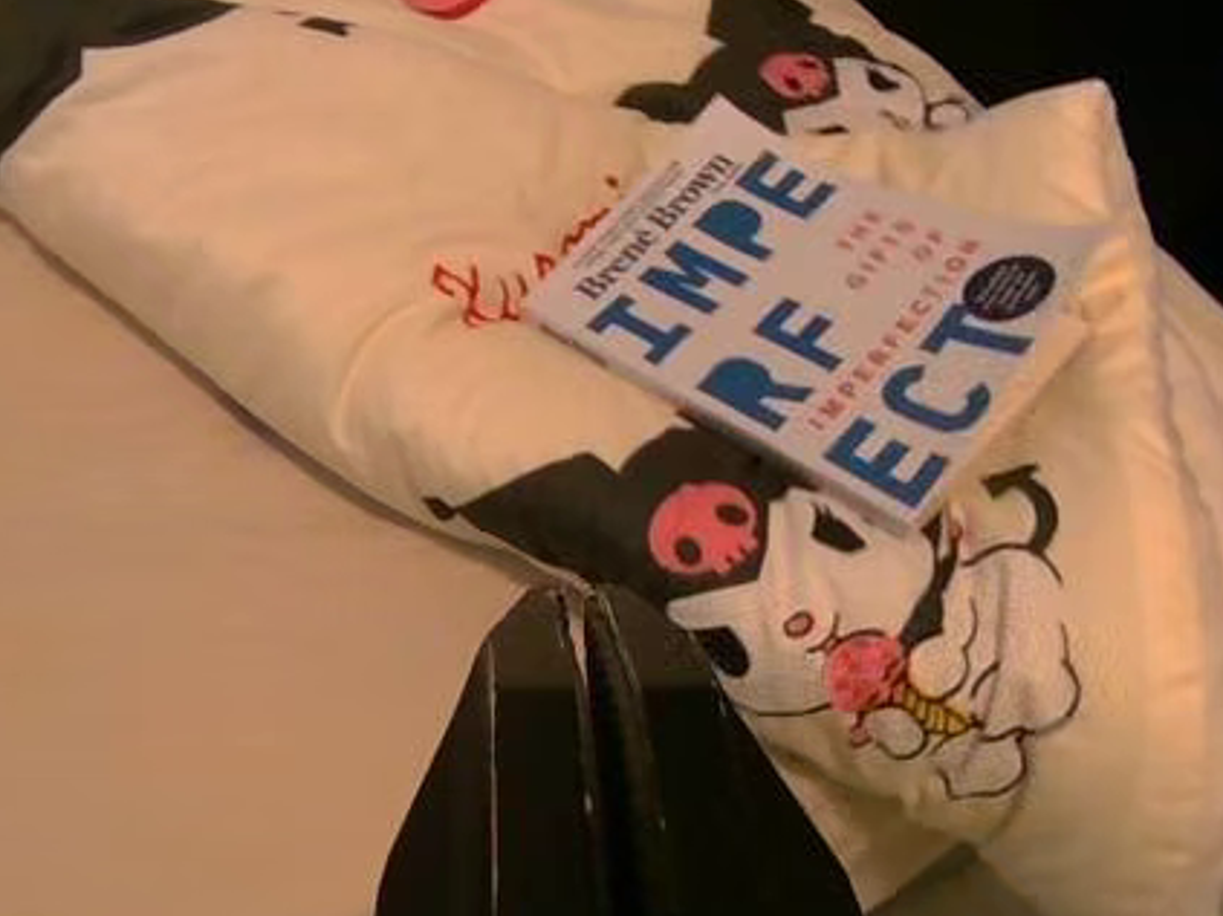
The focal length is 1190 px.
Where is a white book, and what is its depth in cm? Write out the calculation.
Location: (805, 327)
Opposite edges: (646, 176), (1031, 400)
Span in the image = sqrt((1031 - 646)^2 + (400 - 176)^2) = 445 px
Physical span ≈ 18.8 cm
Distance from the camera = focal length * physical span / span in the image = 1190 * 18.8 / 445 = 50.3 cm
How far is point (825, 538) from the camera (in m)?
0.41
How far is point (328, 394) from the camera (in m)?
0.46
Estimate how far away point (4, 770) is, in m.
0.40
